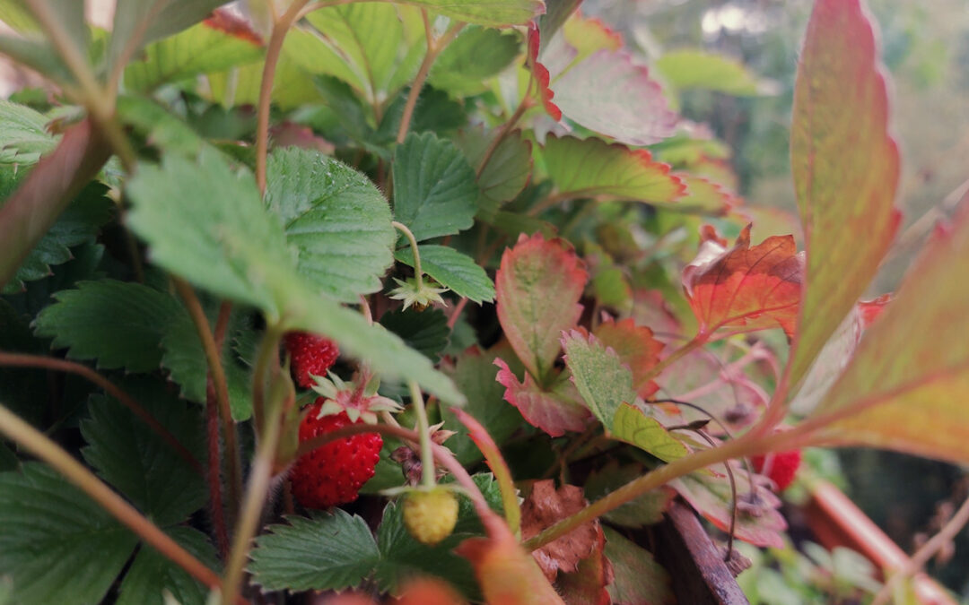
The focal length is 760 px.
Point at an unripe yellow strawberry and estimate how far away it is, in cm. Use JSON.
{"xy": [431, 514], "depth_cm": 10.4}
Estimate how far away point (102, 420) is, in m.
0.14
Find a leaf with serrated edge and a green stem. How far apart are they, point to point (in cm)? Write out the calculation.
Leaf with serrated edge: at (330, 220), depth ≈ 12.7 cm
Green stem: at (660, 480), depth ≈ 11.4 cm
Difference across the image ≈ 6.6 cm
Depth difference = 12.7 - 11.4 = 1.3 cm
Distance = √(difference across the image² + depth difference²) = √(6.6² + 1.3²) = 6.7 cm
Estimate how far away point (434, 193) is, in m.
0.17
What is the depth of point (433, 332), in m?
0.16
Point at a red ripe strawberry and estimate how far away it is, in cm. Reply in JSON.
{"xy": [332, 462], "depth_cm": 13.6}
